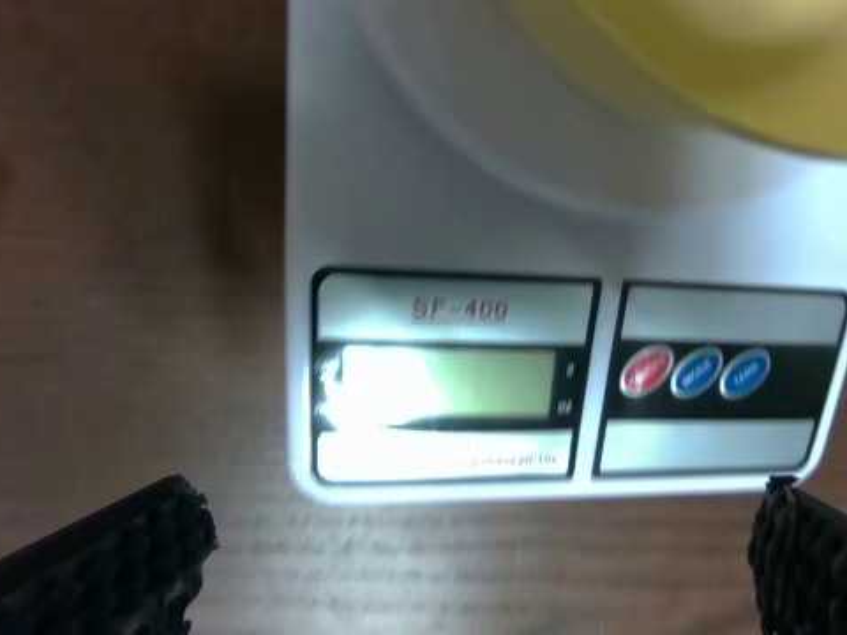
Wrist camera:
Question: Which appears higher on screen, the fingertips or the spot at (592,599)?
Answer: the fingertips

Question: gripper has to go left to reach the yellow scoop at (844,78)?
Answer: no

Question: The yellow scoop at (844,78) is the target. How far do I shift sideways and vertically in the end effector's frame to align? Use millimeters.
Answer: 71 mm right; 65 mm up

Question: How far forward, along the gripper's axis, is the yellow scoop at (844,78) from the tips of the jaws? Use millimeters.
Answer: ~51 mm

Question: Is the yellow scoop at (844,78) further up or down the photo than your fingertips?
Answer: up

